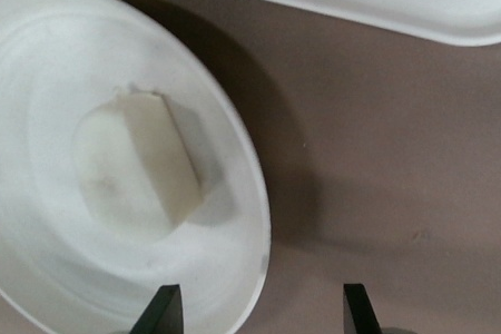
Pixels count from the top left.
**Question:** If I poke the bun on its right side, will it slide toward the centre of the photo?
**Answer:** No.

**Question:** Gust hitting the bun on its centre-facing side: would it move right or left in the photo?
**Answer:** Left.

